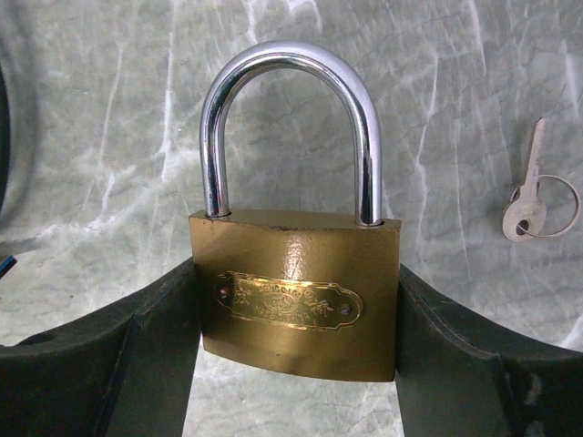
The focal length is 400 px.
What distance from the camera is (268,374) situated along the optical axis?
0.551 ft

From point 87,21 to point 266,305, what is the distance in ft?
0.388

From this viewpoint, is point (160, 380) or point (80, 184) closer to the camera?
point (160, 380)

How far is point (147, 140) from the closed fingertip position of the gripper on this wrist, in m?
0.073

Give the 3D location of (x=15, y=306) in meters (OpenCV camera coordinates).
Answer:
(-0.117, 0.037, 0.172)

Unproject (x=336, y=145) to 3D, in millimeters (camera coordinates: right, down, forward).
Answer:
(17, -27, 143)

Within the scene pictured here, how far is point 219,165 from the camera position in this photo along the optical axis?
0.125 meters

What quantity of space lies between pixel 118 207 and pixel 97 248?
20 mm

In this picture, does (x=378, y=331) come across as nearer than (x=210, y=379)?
Yes

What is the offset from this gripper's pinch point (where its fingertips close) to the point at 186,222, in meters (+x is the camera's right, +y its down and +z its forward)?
(-0.043, -0.016, 0.007)

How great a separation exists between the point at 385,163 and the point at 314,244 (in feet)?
0.166

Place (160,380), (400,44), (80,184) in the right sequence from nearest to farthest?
(160,380) < (400,44) < (80,184)

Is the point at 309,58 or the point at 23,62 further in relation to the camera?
the point at 23,62

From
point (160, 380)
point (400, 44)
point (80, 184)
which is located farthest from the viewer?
point (80, 184)

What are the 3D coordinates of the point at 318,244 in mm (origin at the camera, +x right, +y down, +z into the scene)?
(8, 7, 111)

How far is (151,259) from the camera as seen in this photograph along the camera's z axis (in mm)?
161

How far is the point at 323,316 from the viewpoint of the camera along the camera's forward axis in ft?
0.380

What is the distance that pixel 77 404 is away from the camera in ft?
0.213

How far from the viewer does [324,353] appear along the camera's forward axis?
11.9 cm

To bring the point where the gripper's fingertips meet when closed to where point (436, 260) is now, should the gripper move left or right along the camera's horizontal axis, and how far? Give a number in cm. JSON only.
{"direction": "right", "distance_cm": 5.4}

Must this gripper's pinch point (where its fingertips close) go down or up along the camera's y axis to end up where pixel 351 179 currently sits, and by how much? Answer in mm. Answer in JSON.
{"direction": "up", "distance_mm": 32}

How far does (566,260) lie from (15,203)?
216mm

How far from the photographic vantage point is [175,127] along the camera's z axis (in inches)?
5.83

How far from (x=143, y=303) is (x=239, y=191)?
0.063 m

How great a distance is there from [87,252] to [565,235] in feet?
0.611

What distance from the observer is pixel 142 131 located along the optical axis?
150 millimetres

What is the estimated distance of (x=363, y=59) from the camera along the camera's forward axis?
13.6 cm
